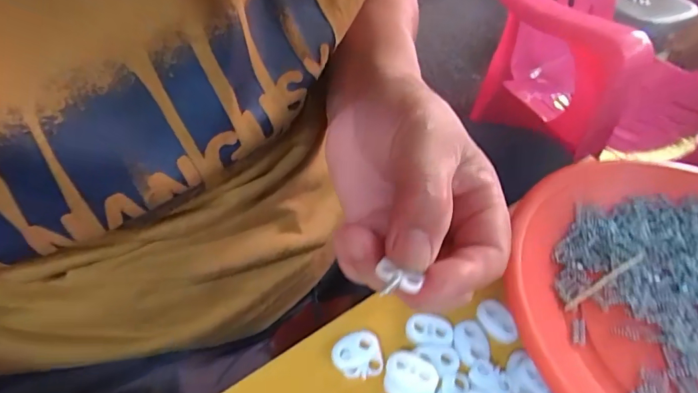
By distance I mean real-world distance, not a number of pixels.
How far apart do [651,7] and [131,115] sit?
1.435 meters

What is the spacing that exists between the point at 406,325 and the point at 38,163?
169 mm

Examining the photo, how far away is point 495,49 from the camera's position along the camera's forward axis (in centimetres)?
88.4

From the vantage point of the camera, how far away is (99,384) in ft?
0.780

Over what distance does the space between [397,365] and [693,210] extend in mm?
203

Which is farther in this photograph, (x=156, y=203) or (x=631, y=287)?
(x=631, y=287)

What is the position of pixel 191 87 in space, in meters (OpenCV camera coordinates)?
(-0.073, -0.051, 0.206)

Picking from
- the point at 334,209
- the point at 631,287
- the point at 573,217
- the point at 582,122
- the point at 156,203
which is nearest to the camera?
the point at 156,203

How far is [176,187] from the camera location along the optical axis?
0.211m

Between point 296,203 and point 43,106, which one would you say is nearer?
point 43,106

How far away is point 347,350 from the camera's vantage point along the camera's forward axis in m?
0.199

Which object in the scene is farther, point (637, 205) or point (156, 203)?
point (637, 205)

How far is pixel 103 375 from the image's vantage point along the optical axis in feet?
0.793

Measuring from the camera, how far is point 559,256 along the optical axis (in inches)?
9.46

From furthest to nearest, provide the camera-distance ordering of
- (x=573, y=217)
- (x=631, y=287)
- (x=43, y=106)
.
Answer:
1. (x=573, y=217)
2. (x=631, y=287)
3. (x=43, y=106)

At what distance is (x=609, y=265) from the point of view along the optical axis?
0.238 m

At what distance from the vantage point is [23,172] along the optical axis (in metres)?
0.167

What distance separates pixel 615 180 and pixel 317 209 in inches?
7.30

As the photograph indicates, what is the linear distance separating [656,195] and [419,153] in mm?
177

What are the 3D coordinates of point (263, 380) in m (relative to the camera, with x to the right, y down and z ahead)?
(-0.038, 0.081, 0.194)

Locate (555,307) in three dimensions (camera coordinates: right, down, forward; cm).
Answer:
(10.3, 5.5, 22.1)

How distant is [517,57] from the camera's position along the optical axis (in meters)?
0.841

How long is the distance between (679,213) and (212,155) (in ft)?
0.863
